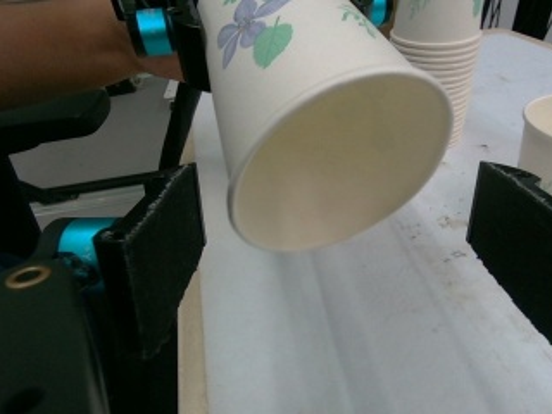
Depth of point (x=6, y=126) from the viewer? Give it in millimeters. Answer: Close to 383 millimeters.
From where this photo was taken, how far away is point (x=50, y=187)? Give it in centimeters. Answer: Roughly 145 centimeters.
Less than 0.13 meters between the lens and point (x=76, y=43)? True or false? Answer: false
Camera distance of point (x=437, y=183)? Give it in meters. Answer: That's 0.29 meters.
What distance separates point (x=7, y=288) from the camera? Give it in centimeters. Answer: It's about 6 centimeters away.
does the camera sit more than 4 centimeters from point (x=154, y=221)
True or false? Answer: true
